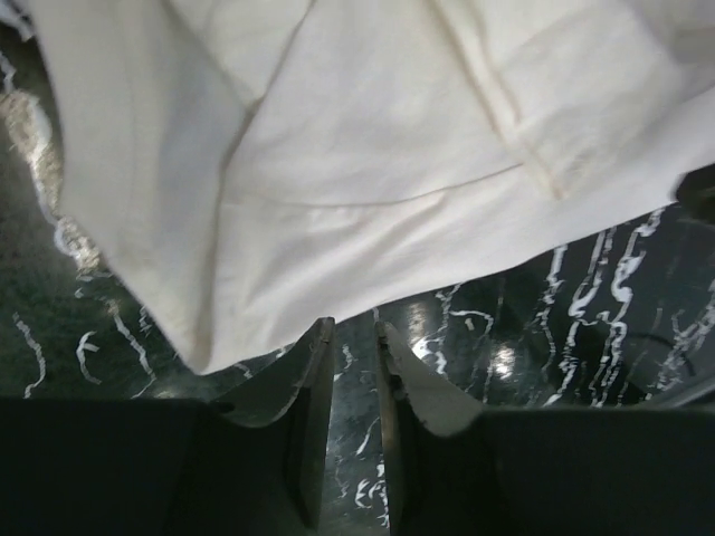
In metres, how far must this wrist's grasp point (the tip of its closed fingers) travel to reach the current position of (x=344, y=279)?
0.045

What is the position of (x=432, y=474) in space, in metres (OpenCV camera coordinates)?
(0.009, 0.024, 0.052)

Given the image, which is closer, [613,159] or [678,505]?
[678,505]

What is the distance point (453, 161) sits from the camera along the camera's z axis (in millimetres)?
183

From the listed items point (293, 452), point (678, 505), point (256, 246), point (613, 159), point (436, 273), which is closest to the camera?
point (678, 505)

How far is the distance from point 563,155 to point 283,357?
0.554ft

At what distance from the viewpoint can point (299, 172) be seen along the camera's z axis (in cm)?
16.6

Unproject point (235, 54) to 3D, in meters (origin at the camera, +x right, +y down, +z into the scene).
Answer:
(-0.042, -0.074, 0.146)

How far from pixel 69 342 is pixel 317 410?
0.132m

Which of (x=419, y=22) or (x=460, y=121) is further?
(x=460, y=121)

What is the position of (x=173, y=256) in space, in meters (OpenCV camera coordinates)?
(-0.073, -0.006, 0.171)

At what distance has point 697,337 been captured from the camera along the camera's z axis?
430mm

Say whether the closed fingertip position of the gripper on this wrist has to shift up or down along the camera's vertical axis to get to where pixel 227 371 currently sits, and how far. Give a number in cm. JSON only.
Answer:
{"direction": "down", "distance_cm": 3.0}

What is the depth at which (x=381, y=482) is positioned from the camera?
325mm

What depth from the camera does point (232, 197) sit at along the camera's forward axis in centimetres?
16.6

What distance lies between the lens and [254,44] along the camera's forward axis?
0.146m

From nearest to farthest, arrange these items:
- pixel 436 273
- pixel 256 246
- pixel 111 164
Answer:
pixel 111 164 → pixel 256 246 → pixel 436 273

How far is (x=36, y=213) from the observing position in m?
0.150

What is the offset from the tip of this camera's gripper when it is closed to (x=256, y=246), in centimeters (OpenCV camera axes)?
(-4.0, -3.0, 2.7)

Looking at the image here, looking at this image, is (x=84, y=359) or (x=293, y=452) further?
(x=84, y=359)

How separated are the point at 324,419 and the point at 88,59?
0.431 ft

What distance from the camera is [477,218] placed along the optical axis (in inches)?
7.82

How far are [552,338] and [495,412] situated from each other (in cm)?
31.9

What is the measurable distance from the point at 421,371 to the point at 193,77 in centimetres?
12.5

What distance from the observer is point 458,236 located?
0.198 metres

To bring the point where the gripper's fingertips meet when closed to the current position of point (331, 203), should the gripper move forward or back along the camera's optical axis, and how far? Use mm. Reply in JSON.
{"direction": "forward", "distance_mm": 26}

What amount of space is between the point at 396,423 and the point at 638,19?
209 mm
